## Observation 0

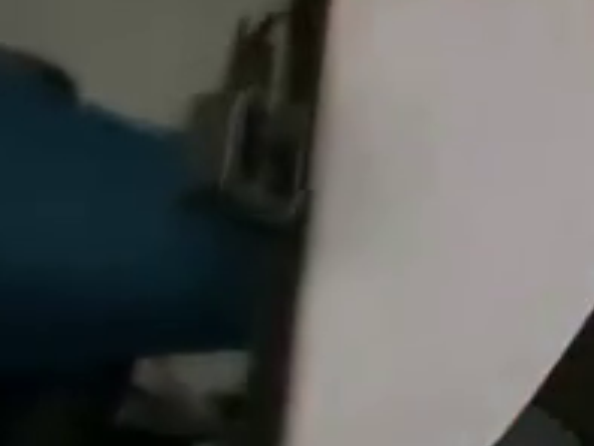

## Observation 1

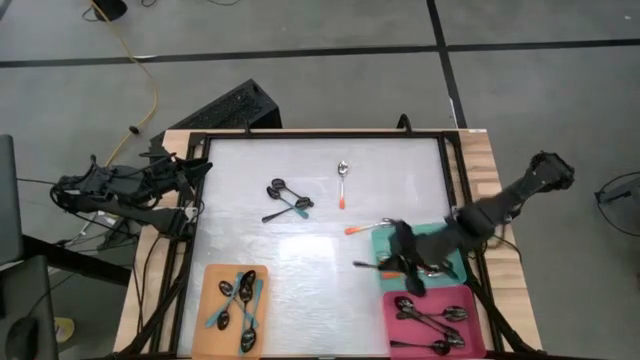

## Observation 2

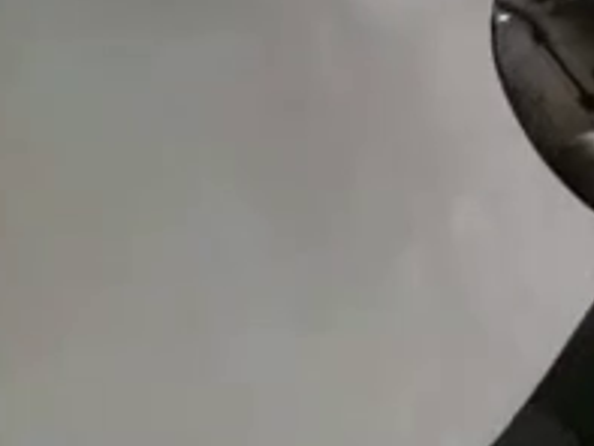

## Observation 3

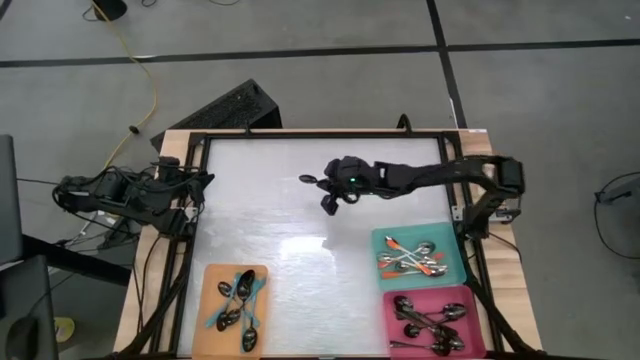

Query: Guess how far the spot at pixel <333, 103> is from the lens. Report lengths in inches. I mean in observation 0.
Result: Approximately 17.5 inches.
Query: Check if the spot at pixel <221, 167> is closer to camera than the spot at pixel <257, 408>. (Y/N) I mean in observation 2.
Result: N
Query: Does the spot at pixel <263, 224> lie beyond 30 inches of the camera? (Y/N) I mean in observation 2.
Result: N
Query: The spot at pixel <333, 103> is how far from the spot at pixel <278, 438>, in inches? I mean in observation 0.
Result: They're about 5.8 inches apart.
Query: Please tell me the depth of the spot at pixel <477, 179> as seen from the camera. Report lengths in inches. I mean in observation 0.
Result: That's 15.3 inches.
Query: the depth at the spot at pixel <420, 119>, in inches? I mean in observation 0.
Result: About 16.4 inches.
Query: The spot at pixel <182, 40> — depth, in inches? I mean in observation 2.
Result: Approximately 14.9 inches.
